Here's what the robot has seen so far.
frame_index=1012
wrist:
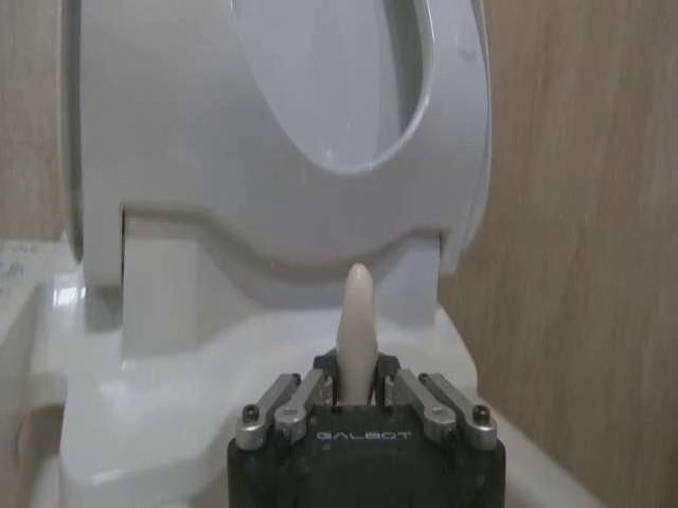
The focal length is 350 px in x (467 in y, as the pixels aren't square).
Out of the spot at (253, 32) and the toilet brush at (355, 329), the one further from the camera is the spot at (253, 32).
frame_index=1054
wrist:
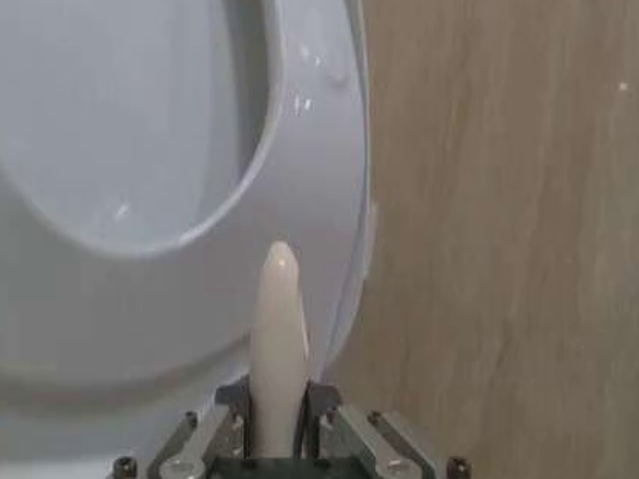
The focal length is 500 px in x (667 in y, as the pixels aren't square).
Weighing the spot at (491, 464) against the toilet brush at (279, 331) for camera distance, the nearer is the toilet brush at (279, 331).
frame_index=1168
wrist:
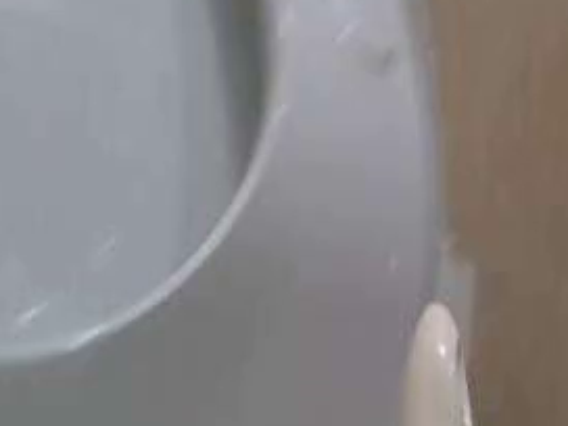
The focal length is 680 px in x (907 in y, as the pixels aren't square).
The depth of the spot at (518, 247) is six hundred forty millimetres.
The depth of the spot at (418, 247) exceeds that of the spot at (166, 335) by sixty millimetres.
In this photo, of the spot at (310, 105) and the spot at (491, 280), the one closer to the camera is the spot at (310, 105).
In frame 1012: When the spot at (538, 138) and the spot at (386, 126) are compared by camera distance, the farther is the spot at (538, 138).
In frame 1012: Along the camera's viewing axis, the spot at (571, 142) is five hundred eighty-nine millimetres out.
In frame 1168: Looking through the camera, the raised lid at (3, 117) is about two hundred eighty-four millimetres away.
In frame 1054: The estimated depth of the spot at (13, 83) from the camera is two hundred sixty-eight millimetres.
